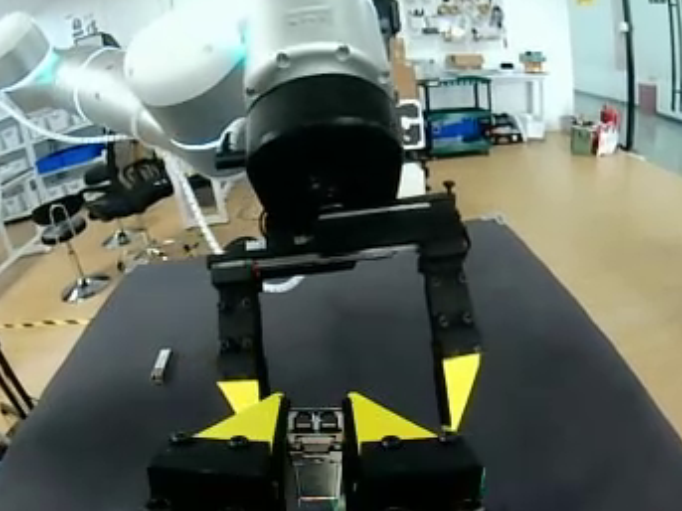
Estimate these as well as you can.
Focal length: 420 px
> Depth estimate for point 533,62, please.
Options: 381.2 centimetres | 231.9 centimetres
381.2 centimetres
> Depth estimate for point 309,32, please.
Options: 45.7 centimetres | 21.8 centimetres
21.8 centimetres
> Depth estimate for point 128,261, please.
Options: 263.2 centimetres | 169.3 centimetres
263.2 centimetres
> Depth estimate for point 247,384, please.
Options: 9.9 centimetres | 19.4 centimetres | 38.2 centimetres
19.4 centimetres
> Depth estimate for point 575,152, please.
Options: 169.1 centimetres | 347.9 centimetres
347.9 centimetres
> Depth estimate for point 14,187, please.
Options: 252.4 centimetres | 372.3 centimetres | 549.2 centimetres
372.3 centimetres
